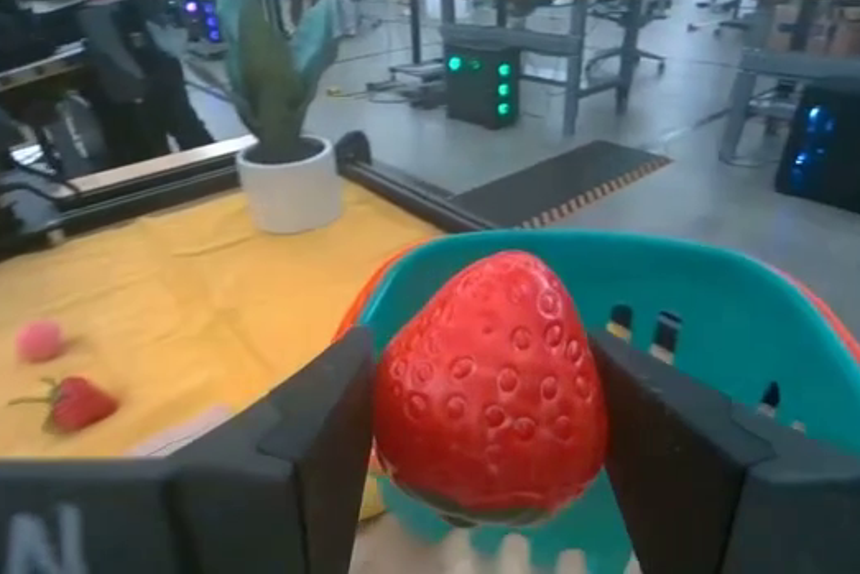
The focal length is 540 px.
Check whether the width of the strawberry @ column 489, row 395 is under 3.9 in. Return JSON.
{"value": true}
How far from the camera would you say the strawberry @ column 489, row 395 is? Report lengths in inches. Return JSON.
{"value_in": 3.5}
